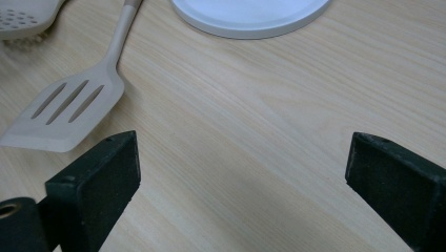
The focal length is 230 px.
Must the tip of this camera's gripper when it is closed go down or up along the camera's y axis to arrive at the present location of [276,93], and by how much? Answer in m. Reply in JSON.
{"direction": "up", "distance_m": 0.037}

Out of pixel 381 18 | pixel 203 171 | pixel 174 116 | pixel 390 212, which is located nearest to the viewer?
pixel 390 212

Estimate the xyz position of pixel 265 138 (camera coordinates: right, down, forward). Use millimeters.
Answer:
(37, 11, 197)

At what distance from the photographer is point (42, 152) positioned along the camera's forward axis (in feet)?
0.69

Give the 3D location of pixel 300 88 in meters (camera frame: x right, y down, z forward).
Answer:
(0.073, -0.035, 0.214)

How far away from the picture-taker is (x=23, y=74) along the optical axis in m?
0.25

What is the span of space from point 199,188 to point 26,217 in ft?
0.46

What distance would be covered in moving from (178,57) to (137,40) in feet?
0.19

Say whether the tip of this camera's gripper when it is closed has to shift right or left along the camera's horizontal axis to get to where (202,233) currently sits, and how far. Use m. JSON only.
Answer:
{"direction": "left", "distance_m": 0.024}

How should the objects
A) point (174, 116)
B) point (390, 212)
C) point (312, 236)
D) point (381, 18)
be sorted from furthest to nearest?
point (381, 18), point (174, 116), point (312, 236), point (390, 212)

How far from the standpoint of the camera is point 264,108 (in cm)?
20.9

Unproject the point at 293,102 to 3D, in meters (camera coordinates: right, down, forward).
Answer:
(0.064, -0.021, 0.209)

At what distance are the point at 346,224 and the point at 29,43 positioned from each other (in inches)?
14.89

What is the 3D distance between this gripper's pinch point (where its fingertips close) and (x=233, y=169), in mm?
82

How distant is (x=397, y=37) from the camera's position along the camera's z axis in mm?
229

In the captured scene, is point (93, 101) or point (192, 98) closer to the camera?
point (93, 101)

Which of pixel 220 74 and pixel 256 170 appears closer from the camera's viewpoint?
pixel 256 170

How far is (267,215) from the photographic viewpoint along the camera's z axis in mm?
172

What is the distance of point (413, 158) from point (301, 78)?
0.16 m

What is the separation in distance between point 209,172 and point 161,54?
5.49 inches

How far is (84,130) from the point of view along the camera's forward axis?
17.2 cm

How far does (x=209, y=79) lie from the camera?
0.746 ft

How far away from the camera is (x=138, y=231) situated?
17.4cm

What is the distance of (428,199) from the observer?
62 millimetres

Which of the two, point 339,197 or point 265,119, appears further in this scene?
point 265,119

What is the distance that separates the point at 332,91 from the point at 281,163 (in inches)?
3.34

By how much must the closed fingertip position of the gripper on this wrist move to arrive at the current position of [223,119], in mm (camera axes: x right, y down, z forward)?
(-8, -12, 96)
